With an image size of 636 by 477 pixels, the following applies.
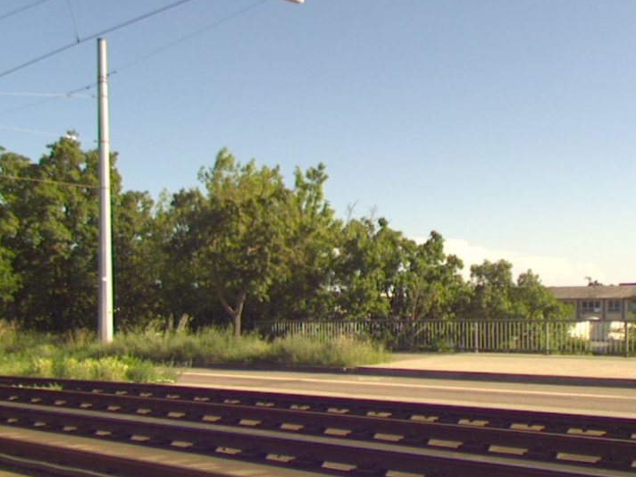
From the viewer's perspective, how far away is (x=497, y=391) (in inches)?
676

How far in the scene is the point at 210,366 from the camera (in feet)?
85.3

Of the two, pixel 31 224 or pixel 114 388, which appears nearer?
pixel 114 388

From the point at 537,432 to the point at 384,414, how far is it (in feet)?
6.90

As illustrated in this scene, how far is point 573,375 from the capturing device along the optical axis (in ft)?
61.1

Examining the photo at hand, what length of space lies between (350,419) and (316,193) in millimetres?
23253

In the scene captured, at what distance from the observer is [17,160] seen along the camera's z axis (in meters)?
49.8

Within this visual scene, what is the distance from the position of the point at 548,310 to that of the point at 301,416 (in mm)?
19649

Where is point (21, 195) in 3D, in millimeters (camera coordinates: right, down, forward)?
(-14693, -2040, 45326)

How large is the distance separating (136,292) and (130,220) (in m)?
3.44

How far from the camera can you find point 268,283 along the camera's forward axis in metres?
26.1

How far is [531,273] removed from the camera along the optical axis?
93.7 ft

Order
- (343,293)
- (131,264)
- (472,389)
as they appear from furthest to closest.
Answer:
(131,264) → (343,293) → (472,389)

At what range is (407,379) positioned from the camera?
68.0ft

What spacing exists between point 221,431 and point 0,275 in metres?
31.6

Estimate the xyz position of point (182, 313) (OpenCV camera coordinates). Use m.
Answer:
(-5.76, 3.16, 38.31)

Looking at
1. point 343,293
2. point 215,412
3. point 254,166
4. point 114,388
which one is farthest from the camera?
point 254,166

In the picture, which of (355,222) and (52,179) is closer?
(355,222)

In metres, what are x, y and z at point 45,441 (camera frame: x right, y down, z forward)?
(-2.92, 2.12, 9.60)

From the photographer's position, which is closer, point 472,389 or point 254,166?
point 472,389

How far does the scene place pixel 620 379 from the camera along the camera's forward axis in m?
17.5

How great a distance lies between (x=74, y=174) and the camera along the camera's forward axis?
4484 centimetres

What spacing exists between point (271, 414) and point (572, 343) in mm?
20056
